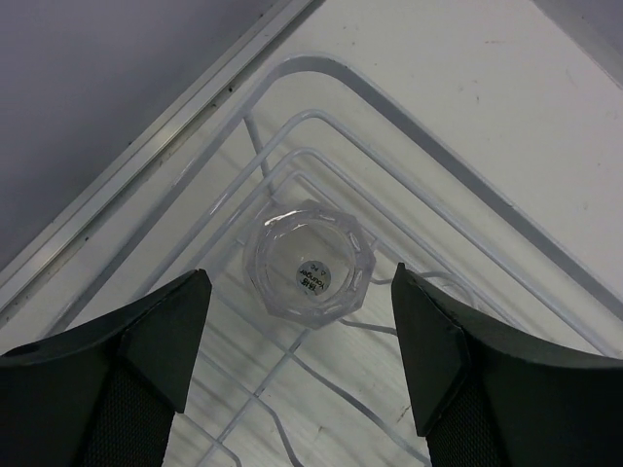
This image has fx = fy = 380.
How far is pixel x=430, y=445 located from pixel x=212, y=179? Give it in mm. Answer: 188 mm
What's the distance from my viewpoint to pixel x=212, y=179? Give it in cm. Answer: 23.4 cm
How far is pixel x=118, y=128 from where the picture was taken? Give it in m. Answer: 0.231 m
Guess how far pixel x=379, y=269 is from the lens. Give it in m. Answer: 0.240 m
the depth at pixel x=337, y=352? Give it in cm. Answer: 23.3 cm
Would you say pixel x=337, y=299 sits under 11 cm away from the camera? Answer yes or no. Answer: no
